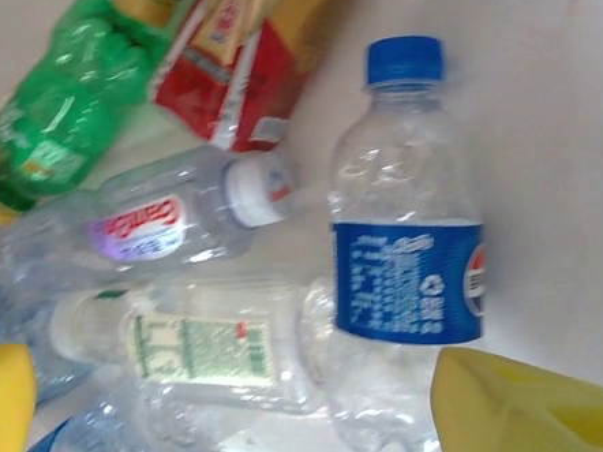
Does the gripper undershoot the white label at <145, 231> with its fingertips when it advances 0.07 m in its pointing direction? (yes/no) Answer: yes
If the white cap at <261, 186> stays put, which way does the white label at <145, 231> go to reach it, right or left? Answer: right
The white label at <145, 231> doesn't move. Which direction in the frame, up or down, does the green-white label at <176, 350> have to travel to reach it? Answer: up
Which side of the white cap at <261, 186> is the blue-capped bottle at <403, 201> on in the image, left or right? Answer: right
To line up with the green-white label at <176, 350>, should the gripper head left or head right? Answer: left
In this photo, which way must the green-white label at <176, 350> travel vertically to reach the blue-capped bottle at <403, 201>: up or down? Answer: up
